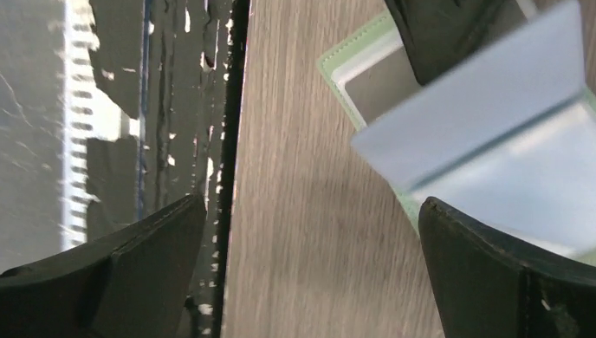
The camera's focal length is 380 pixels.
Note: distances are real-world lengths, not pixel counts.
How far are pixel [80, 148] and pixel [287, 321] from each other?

Around 18.5 centimeters.

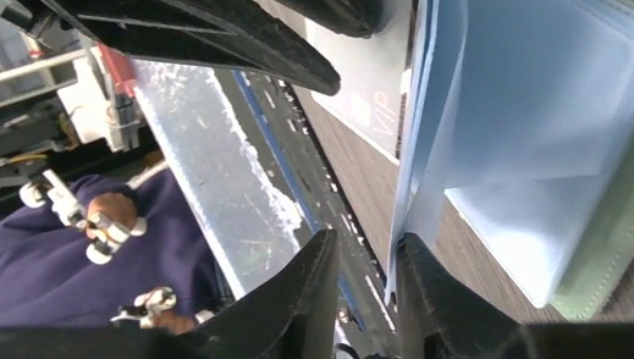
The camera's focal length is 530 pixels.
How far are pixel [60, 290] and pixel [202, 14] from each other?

Around 103.9 centimeters.

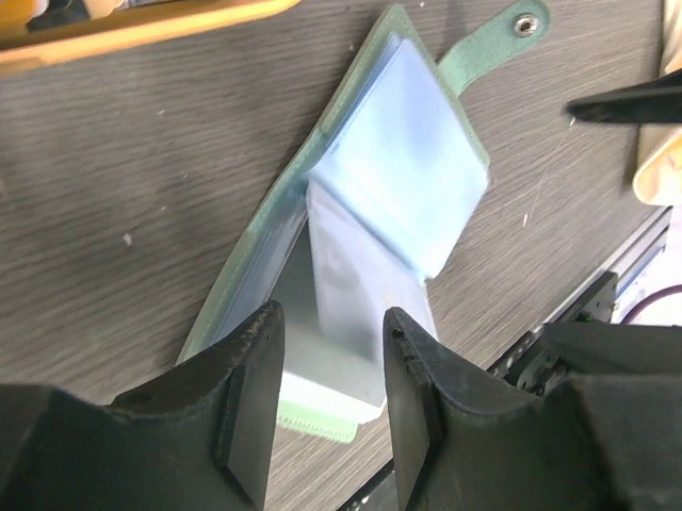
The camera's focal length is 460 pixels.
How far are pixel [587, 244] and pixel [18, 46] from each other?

Around 42.1 centimeters.

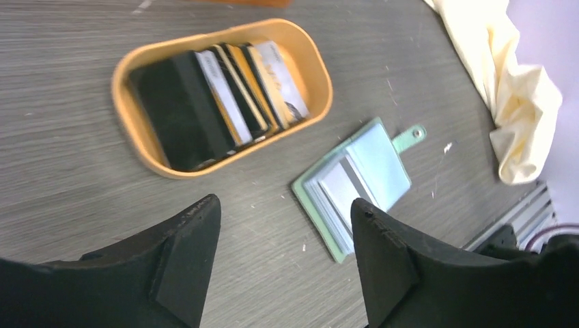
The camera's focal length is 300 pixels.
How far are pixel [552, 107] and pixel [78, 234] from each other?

Around 67.6 centimeters.

